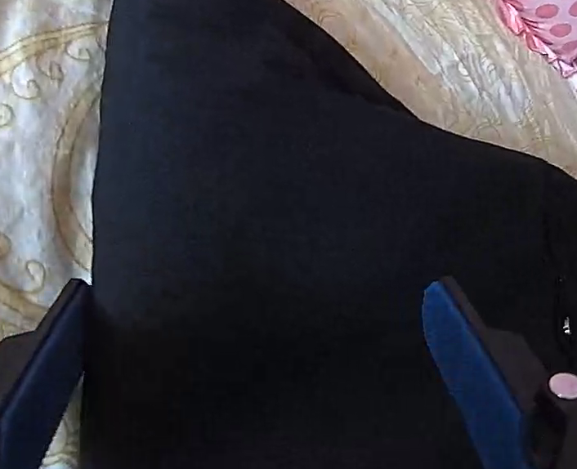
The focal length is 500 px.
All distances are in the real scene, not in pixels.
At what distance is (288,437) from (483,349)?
65mm

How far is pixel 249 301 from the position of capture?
13.3 centimetres

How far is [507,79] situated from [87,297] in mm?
411

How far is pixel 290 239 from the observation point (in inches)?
5.59

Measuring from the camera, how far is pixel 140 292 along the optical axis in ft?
0.393

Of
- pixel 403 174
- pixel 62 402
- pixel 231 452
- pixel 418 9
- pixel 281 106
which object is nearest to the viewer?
pixel 62 402

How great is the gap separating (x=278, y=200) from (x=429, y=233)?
0.064 m

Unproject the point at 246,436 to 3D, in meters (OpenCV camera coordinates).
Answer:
(-0.011, 0.055, 0.127)

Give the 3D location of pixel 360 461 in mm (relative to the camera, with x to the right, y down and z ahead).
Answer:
(23, 72, 145)

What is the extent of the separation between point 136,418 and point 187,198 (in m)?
0.058

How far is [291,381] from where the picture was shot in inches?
5.42

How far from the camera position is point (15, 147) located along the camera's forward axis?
4.79 inches

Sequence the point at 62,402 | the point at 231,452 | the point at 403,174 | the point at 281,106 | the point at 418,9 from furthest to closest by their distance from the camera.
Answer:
1. the point at 418,9
2. the point at 403,174
3. the point at 281,106
4. the point at 231,452
5. the point at 62,402

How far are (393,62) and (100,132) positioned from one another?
19.9cm

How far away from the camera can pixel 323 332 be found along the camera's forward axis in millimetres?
145

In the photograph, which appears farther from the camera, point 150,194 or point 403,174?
point 403,174

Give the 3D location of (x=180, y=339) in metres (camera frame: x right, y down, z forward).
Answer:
(-0.027, 0.027, 0.122)

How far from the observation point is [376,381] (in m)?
0.154

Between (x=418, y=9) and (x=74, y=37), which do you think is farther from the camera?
(x=418, y=9)

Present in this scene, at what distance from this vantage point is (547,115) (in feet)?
1.524

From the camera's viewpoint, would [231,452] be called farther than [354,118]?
No

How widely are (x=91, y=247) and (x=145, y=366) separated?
0.112 feet

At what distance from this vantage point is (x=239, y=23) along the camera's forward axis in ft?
0.488
